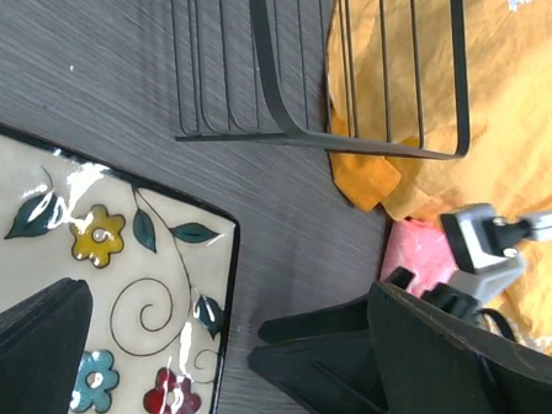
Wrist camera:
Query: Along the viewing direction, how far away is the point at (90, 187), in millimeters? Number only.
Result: 255
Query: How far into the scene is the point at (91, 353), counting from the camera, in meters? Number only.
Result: 0.254
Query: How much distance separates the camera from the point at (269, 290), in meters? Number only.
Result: 0.384
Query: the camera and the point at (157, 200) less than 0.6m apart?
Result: Yes.
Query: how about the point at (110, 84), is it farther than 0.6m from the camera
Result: No.
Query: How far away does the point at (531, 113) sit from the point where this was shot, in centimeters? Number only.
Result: 51.8
